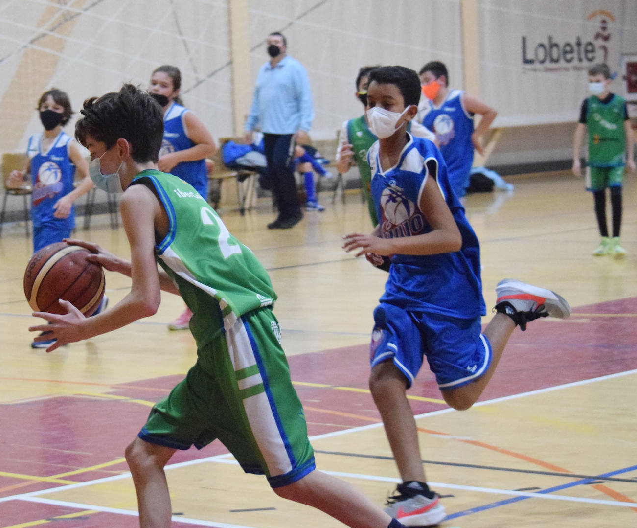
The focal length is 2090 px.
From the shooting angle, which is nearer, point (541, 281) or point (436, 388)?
point (436, 388)

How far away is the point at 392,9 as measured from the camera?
115ft

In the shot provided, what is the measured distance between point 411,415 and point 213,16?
24319 millimetres

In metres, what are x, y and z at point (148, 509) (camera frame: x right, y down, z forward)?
(-0.45, 0.66, 5.59)

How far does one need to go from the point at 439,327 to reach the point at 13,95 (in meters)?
20.5

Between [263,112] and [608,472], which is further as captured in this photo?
[263,112]

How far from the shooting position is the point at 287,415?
216 inches

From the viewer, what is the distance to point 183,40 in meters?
30.0

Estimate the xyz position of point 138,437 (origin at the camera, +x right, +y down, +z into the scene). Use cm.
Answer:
(-50, 48, 578)

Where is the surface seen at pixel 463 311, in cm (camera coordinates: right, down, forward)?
(49, 16, 711)

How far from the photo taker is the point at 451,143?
16.7m

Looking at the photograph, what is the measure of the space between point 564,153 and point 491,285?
2745cm

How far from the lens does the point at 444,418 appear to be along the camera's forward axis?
9.09 m

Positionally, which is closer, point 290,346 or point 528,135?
point 290,346

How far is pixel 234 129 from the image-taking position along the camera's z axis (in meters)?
31.1

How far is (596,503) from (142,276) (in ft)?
6.84

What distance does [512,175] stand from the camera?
1588 inches

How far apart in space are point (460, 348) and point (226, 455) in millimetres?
1633

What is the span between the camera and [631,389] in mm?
9731

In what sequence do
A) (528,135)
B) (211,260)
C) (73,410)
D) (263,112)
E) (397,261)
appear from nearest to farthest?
(211,260) < (397,261) < (73,410) < (263,112) < (528,135)

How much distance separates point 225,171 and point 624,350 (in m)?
18.4

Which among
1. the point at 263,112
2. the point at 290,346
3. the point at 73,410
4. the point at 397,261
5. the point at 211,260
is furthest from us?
the point at 263,112

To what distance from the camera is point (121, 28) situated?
28.8 meters
